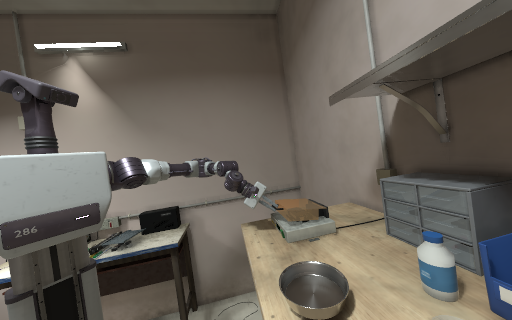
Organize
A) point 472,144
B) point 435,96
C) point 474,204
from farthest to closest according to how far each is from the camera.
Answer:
1. point 435,96
2. point 472,144
3. point 474,204

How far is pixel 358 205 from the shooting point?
38.53 inches

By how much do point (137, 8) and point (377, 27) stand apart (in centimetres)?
181.2

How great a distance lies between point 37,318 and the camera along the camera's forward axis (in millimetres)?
564

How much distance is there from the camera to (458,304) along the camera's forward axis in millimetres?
346

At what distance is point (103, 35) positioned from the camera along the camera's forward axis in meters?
1.50

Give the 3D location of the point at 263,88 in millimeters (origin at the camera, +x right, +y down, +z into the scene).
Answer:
(72, -685, 1720)

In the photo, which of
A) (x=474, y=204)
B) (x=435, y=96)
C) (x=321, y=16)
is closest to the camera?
(x=474, y=204)

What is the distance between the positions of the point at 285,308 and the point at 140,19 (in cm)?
219.0

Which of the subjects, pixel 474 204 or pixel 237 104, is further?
pixel 237 104

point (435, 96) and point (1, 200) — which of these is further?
point (435, 96)

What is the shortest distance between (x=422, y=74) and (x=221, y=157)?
4.604 ft

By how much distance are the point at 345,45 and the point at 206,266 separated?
191.6cm

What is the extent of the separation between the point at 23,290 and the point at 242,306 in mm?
1420

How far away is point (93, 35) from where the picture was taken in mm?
1483

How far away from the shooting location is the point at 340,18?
92.9 cm

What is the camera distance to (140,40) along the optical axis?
1.54 metres

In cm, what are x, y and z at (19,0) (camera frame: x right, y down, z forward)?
(-171.3, -115.6, 130.1)

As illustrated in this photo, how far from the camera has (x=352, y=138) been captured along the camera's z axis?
3.163ft

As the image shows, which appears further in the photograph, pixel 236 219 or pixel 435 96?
pixel 236 219

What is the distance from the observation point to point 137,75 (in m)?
1.53

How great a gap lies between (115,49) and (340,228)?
2.06 metres

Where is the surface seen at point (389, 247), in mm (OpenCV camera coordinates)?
(416, 272, 559)
